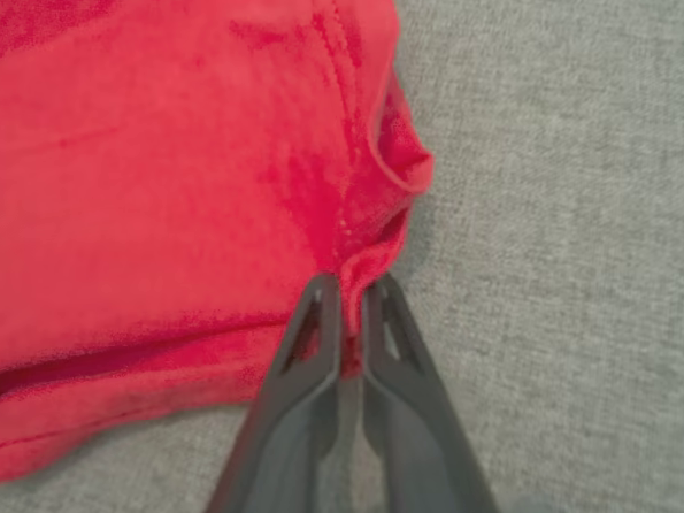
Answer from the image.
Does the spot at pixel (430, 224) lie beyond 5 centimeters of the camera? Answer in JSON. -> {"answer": true}
